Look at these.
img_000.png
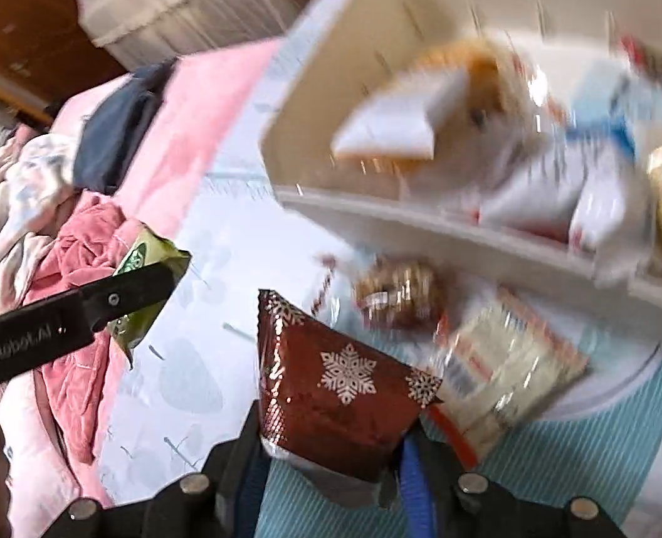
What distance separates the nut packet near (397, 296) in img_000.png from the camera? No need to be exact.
Approximately 21cm

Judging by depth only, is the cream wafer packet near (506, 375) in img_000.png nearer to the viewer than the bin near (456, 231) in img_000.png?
No

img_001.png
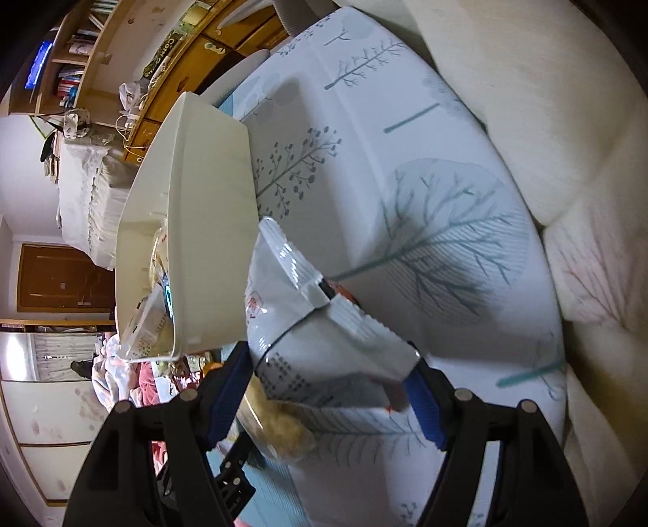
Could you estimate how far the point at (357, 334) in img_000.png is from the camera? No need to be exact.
Approximately 25cm

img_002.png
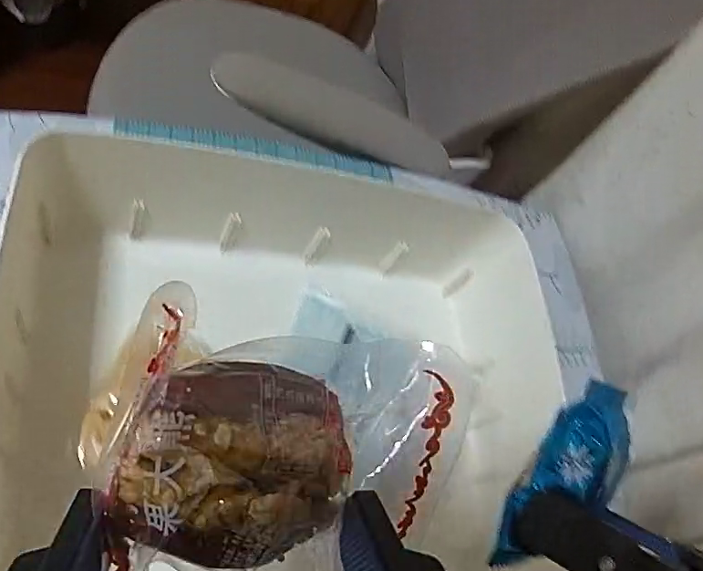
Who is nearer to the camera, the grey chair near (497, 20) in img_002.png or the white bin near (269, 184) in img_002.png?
The white bin

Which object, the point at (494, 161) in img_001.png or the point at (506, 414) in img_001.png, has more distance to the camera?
The point at (494, 161) in img_001.png

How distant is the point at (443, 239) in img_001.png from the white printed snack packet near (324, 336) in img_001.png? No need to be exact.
Approximately 8cm

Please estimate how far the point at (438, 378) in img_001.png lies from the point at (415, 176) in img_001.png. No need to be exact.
Approximately 10cm

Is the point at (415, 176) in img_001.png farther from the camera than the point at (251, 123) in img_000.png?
No

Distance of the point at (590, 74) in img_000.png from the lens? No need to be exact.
Approximately 20cm

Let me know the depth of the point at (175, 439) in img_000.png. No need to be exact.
Approximately 29cm

